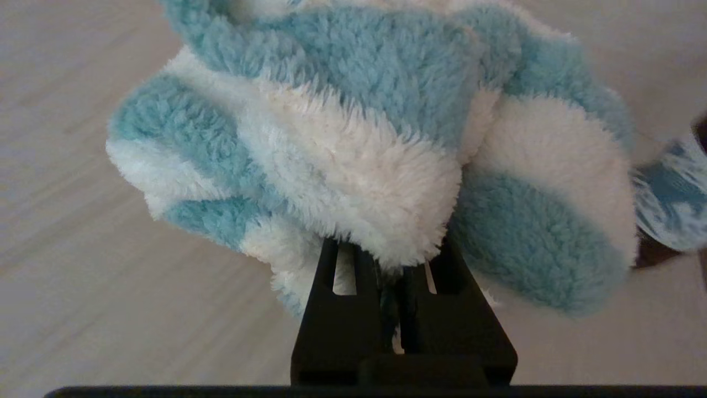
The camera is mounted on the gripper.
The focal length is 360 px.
Pick the nearer of pixel [642, 50] and the tabletop near [83, 249]. Answer in a sentence. -> The tabletop near [83, 249] is the nearer one.
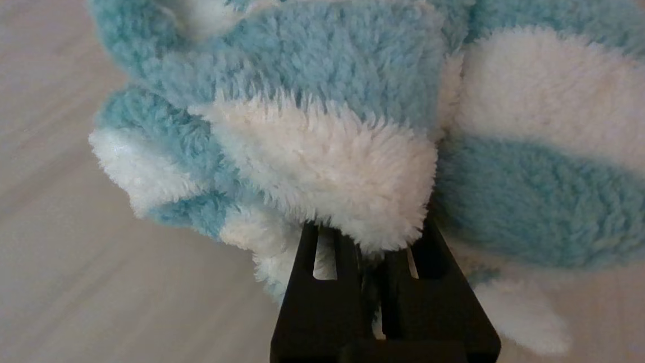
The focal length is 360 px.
Pick the nearer of the fluffy striped cloth near [334, 149] and pixel [62, 294]. Answer in a sentence. -> The fluffy striped cloth near [334, 149] is the nearer one.
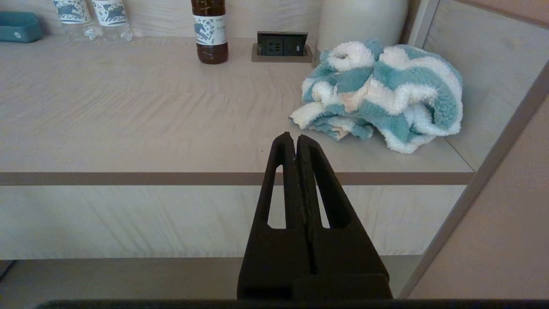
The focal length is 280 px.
Pick the nearer of the wood-grain tabletop near [150, 111] and pixel [114, 57]. Answer in a sentence. -> The wood-grain tabletop near [150, 111] is the nearer one.
